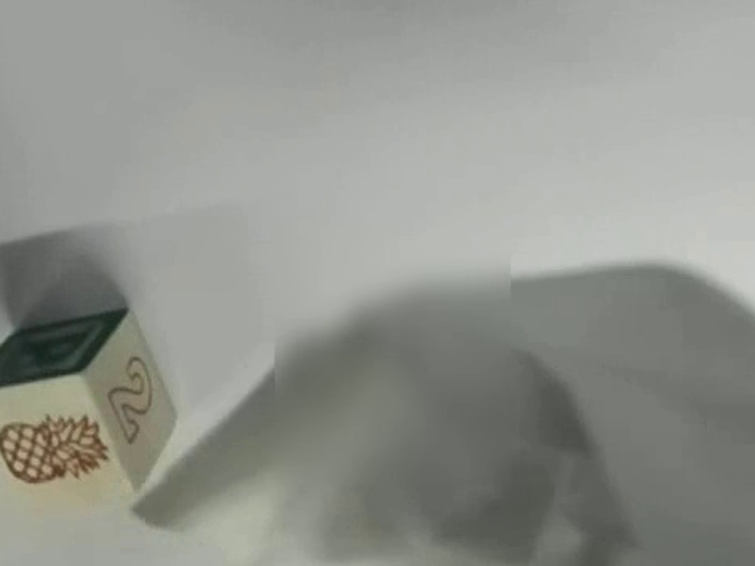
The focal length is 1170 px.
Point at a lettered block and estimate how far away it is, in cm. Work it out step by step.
Position in the image: (69, 402)
Endpoints: (52, 322), (88, 504)
Span in pixels = sqrt((88 - 52)**2 + (504 - 322)**2) = 186 px
Real span ~ 4.1 cm
Distance = focal length * real span / span in pixels = 1170 * 4.1 / 186 = 25.8 cm
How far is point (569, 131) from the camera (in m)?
0.22
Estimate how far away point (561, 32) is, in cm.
21.2
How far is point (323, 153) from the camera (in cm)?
23.1
